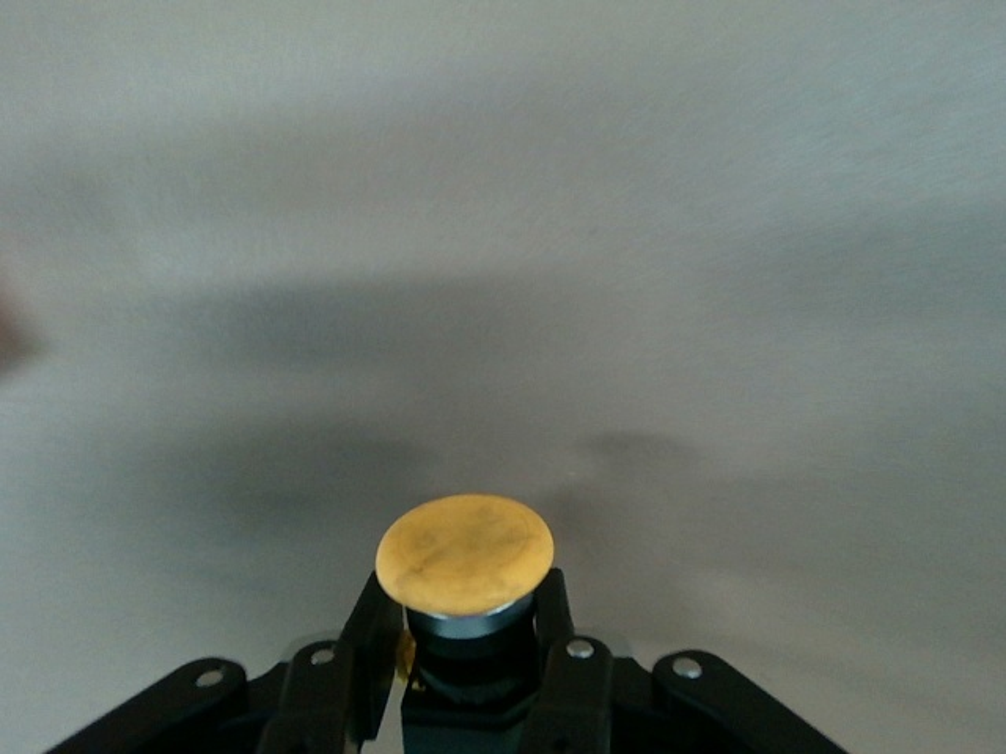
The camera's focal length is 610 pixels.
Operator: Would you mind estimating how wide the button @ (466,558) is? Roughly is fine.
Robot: 0.04 metres
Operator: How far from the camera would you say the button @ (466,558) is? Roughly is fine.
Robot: 0.14 metres
